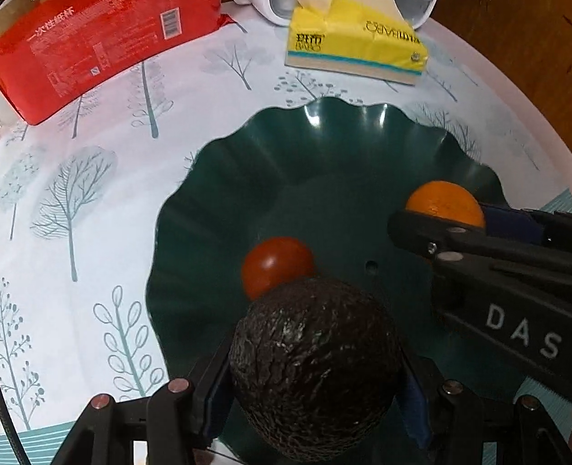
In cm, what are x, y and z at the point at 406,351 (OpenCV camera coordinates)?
(4.2, 4.1, 8.5)

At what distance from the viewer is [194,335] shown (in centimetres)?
12.2

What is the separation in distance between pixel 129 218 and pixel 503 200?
0.260 metres

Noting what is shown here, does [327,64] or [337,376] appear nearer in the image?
[337,376]

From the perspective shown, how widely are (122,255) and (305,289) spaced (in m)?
0.134

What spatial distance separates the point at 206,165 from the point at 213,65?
0.163 meters

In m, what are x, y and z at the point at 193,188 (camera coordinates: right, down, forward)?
(-0.052, -0.025, 0.150)

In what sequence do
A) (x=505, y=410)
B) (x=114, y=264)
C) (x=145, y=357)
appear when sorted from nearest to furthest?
(x=505, y=410) → (x=145, y=357) → (x=114, y=264)

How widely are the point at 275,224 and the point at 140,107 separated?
18.0cm

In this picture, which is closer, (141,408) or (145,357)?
(141,408)

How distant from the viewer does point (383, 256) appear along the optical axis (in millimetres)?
153

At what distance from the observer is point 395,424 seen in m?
0.110

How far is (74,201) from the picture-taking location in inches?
6.85

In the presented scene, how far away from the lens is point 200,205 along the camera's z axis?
5.92 inches

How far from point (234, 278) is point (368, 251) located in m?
0.076

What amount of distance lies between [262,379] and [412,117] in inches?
9.38

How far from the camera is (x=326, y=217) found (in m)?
0.164

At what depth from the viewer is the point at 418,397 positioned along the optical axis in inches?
2.50

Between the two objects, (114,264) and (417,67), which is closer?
(114,264)

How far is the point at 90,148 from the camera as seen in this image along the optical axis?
0.648 feet

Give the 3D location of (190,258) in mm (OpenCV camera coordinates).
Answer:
(-50, 12, 140)

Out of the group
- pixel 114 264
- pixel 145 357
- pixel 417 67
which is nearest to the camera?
pixel 145 357

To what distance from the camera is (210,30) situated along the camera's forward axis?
27.8 centimetres
